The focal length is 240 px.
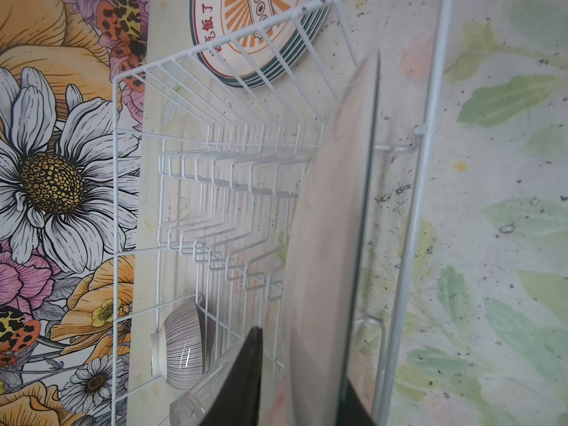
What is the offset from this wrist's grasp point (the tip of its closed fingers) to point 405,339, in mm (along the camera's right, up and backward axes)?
(109, -57, -120)

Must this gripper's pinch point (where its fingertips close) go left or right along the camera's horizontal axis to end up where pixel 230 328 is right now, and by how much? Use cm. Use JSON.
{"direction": "left", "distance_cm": 7.9}

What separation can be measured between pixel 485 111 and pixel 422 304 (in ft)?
0.489

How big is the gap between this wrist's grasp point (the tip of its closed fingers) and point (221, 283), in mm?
285

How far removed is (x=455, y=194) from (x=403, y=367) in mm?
151

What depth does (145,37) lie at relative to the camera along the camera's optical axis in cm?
46.7

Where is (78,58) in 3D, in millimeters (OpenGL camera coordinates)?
(-347, 245, -401)

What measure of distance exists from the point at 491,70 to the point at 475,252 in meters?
0.124

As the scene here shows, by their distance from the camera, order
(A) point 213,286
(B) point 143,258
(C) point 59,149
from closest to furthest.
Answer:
(A) point 213,286 < (C) point 59,149 < (B) point 143,258

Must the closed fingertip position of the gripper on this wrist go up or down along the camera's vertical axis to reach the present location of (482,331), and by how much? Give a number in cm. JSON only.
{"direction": "down", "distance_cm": 3.6}

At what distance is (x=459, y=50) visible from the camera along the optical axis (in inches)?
6.93

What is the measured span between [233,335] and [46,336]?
40.8cm

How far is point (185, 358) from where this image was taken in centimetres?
31.7

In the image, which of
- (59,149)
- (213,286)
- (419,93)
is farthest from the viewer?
(59,149)

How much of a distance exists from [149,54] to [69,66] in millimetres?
126

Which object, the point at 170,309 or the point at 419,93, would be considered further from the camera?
the point at 170,309

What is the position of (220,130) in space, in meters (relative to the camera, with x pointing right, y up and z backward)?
(-0.091, 0.111, -0.340)

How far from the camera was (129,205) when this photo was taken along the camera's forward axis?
52.8cm

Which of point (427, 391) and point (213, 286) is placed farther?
point (213, 286)

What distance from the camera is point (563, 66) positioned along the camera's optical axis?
14.7 centimetres

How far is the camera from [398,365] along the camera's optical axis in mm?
221

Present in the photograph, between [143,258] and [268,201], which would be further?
[143,258]

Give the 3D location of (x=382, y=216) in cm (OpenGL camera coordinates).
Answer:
(9.0, -0.2, -21.9)

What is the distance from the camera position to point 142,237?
1.678 ft

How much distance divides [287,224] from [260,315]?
120 mm

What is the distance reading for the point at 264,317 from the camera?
1.038 feet

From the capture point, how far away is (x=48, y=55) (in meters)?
0.373
